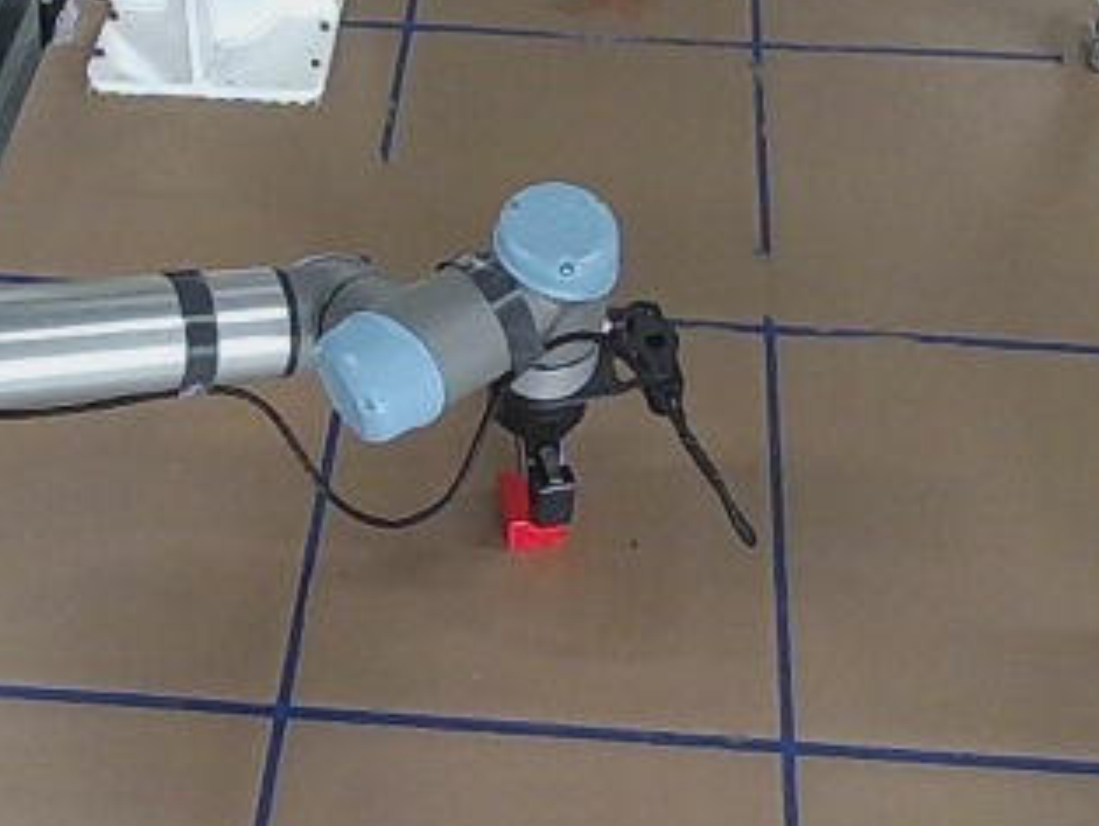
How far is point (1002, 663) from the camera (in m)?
1.05
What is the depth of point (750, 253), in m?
1.29
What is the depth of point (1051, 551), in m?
1.10
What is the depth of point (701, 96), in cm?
141.5
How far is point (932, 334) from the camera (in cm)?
123.7
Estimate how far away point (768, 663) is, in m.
1.05
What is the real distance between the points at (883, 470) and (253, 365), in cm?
58.7
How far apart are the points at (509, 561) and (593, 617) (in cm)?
8.7
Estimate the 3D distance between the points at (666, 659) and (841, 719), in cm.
14.4
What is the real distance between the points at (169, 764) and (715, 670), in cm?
43.5
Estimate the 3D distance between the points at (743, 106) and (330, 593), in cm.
69.4
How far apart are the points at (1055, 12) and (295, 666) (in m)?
1.12
